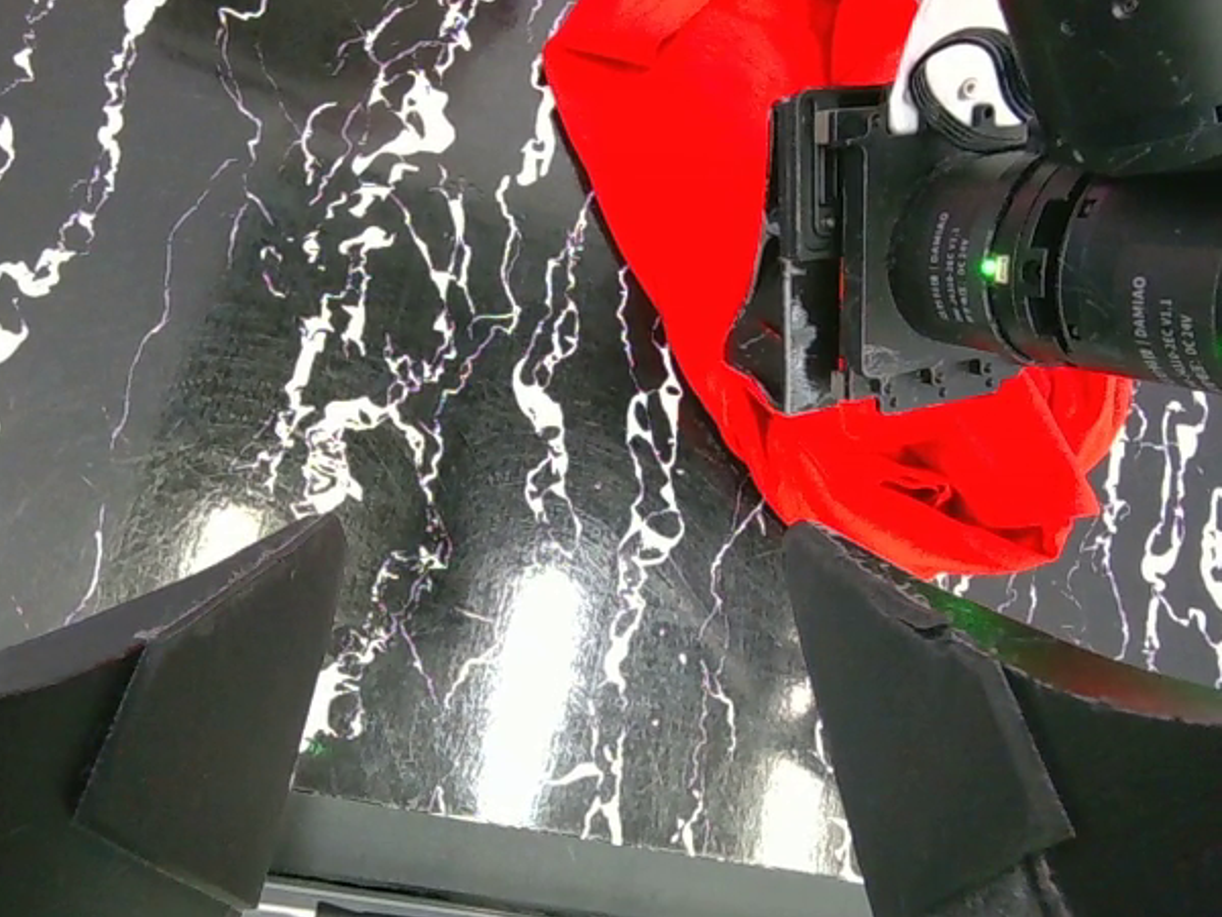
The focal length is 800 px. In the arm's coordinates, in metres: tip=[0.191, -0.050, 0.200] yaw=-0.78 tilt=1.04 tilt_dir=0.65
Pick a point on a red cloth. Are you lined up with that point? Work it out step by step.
Red cloth: at (673, 60)
Where the gripper would land, going straight down: (459, 559)
Error right in the picture ≈ 0.089 m
Error up in the picture ≈ 0.233 m
Picture right, in the arm's axes = (cos(yaw), sin(yaw)) = (cos(-0.78), sin(-0.78)) = (0.711, -0.703)
Picture up, in the arm's axes = (-sin(yaw), cos(yaw)) = (0.703, 0.711)
Move = error right × picture right + error up × picture up = 0.089 × (0.711, -0.703) + 0.233 × (0.703, 0.711) = (0.227, 0.103) m
Target = tip + move = (0.191, -0.050) + (0.227, 0.103) = (0.418, 0.053) m
Distance to move = √(0.227² + 0.103²) = 0.249 m
Lined up (within 0.02 m)? 0.249 ≥ 0.02, so no
